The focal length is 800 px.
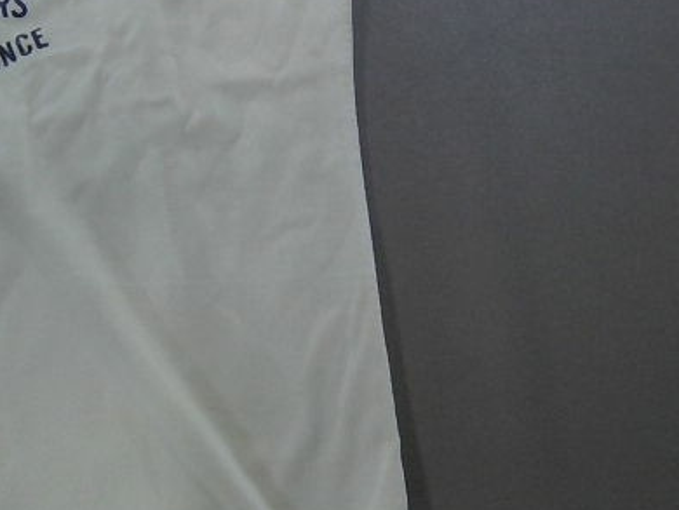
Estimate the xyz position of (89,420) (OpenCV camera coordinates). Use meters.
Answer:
(-0.087, 0.057, 0.285)

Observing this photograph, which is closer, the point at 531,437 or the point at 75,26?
the point at 531,437

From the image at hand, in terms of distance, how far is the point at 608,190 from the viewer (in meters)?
0.298

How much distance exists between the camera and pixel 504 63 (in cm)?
31.2

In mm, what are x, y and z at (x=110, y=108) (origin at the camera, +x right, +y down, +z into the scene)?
(-90, -57, 312)

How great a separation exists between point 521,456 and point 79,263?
0.172 metres

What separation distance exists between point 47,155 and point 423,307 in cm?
15.5

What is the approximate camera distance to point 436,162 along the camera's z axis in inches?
11.96

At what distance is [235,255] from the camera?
29.7 centimetres

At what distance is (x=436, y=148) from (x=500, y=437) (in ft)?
0.351

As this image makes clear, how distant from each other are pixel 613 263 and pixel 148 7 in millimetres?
207

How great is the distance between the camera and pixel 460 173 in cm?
30.3

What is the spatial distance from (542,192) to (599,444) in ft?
0.297

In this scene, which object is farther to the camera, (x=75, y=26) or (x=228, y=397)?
(x=75, y=26)

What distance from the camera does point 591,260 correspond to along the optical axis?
293mm

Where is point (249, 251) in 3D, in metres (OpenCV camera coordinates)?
(-0.033, -0.001, 0.297)

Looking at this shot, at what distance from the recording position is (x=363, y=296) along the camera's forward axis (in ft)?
0.958

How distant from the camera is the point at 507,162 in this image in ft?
0.993

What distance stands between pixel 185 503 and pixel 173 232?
0.312ft

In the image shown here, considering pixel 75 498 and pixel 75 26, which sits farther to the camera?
pixel 75 26

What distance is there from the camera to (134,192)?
0.304m
